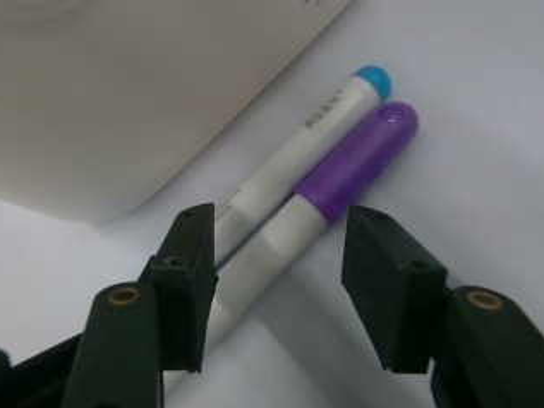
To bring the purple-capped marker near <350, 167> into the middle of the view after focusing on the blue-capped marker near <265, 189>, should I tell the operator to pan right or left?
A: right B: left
A
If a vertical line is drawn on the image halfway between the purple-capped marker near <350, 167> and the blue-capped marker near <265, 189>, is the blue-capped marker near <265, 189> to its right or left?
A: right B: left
B
